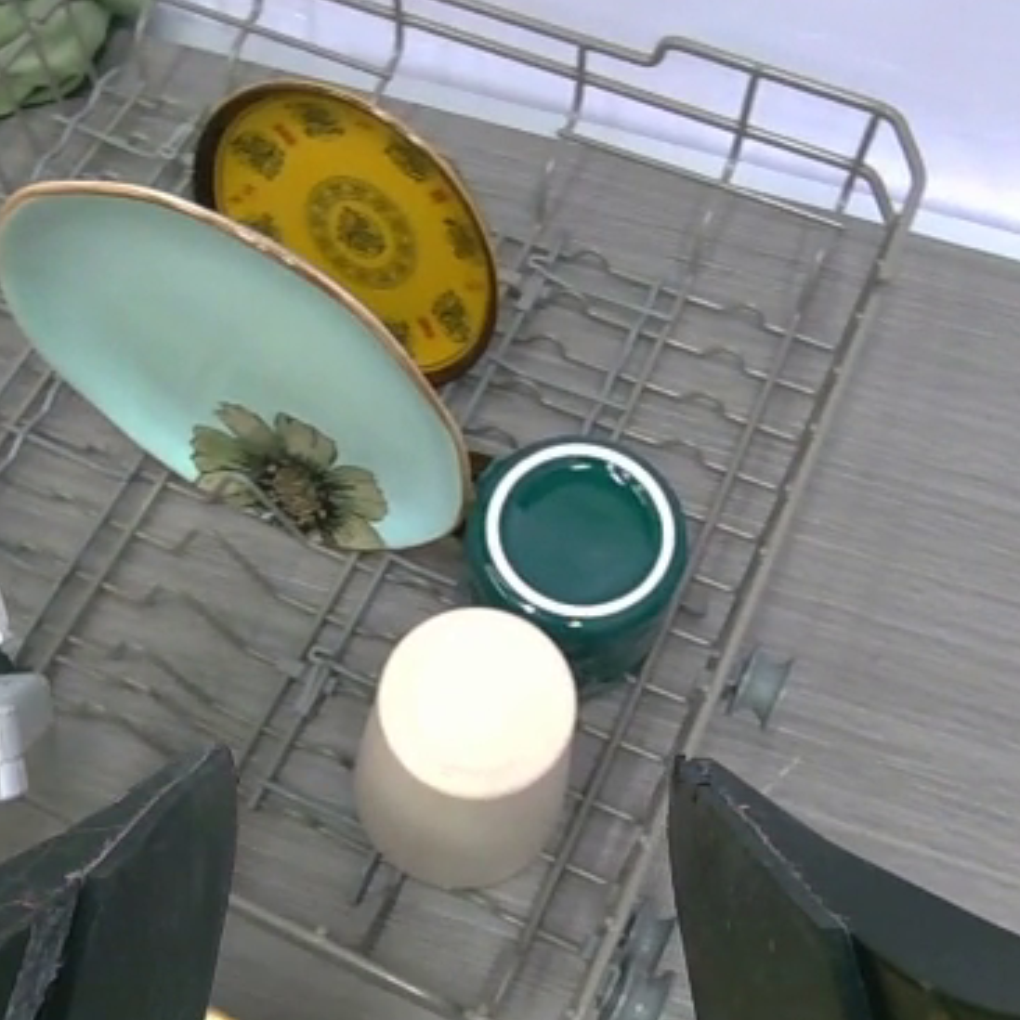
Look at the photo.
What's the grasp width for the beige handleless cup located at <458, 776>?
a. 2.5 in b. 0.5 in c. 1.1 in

a. 2.5 in

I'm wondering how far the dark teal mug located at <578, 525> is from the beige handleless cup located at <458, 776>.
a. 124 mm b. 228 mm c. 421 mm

a. 124 mm

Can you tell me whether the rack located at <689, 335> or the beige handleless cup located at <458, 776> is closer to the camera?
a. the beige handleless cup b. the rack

a. the beige handleless cup

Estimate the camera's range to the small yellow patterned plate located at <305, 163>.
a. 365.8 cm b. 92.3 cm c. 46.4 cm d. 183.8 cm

c. 46.4 cm

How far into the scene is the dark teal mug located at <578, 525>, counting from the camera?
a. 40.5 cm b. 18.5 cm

a. 40.5 cm

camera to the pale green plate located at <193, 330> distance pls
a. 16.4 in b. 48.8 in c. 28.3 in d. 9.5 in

a. 16.4 in

